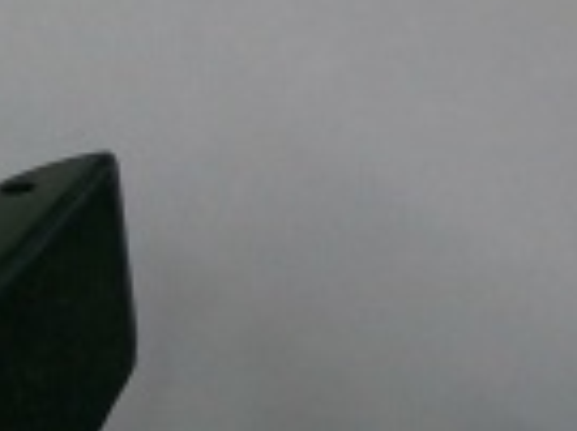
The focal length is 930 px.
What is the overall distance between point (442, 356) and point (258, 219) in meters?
0.033

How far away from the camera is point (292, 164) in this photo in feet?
0.479

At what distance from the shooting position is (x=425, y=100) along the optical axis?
0.510 ft

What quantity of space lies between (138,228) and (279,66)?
0.037 meters

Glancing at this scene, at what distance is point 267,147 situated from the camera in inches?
5.79

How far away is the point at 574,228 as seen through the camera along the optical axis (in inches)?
5.73

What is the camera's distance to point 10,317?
75 millimetres

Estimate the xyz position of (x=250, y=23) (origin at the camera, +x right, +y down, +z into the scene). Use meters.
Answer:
(-0.006, -0.033, 0.160)

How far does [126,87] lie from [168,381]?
4.9 cm

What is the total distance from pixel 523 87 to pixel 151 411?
83mm

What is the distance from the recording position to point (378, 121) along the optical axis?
0.152 metres

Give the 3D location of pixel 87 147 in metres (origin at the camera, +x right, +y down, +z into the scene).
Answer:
(-0.029, -0.010, 0.144)

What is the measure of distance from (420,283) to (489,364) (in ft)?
0.051

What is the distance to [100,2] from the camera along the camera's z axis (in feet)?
0.519

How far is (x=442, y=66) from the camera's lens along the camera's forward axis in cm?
16.0

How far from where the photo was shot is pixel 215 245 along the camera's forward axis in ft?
0.451

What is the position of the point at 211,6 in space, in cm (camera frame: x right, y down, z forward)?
(-1.3, -3.6, 16.1)
